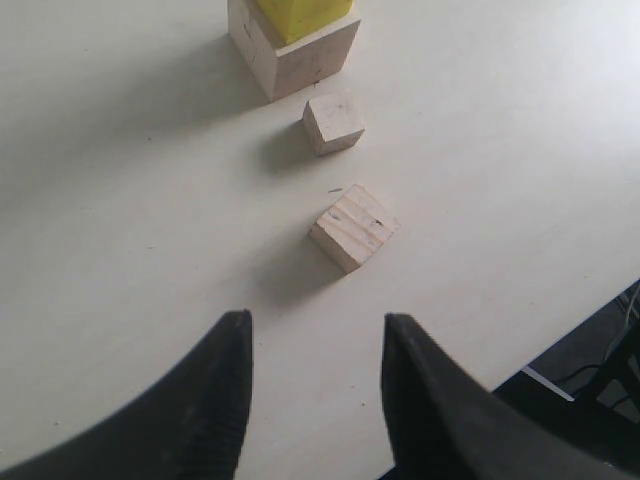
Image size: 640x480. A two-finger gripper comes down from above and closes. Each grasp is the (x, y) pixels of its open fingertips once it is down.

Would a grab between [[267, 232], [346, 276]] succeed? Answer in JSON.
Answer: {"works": false, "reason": "finger_hits_object"}

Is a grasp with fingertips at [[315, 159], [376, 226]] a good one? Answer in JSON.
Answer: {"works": false, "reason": "finger_hits_object"}

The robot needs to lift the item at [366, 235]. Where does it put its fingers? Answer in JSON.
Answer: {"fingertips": [[317, 209], [382, 254]]}

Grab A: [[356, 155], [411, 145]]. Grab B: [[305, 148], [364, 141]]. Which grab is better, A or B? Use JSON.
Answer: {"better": "B", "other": "finger_hits_object"}

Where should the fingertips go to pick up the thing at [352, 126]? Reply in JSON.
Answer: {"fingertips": [[291, 137], [369, 123]]}

